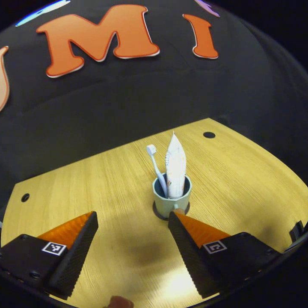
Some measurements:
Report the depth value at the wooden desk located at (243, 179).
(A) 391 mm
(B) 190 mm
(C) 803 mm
(A) 391 mm

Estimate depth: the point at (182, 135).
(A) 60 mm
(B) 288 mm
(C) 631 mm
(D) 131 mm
(C) 631 mm

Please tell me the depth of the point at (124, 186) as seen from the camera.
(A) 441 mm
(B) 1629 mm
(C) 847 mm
(A) 441 mm

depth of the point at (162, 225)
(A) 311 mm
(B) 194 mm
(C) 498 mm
(A) 311 mm

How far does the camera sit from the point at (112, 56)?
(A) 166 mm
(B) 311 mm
(B) 311 mm

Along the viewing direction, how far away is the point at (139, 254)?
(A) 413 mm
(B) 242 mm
(B) 242 mm

